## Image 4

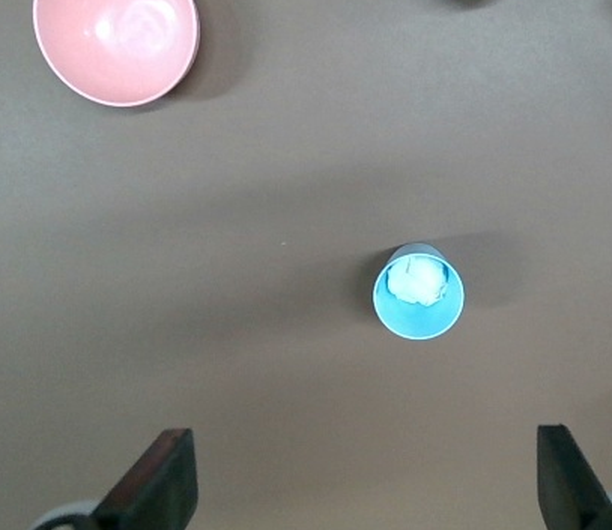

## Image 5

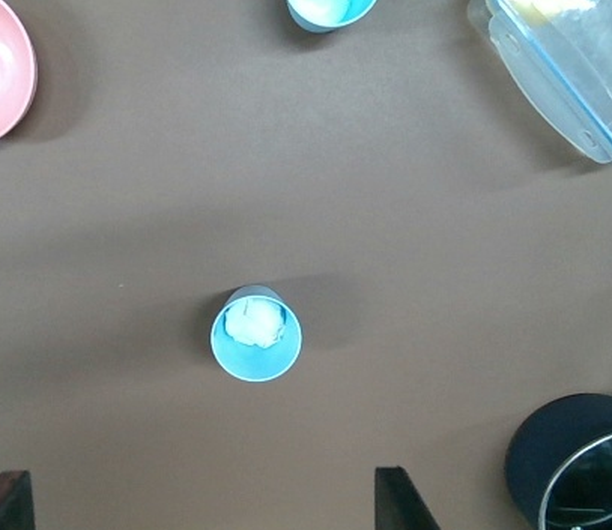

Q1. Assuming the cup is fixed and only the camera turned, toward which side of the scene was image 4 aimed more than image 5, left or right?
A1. Left

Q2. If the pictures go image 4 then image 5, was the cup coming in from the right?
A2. Yes

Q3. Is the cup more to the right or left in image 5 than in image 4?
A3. Left

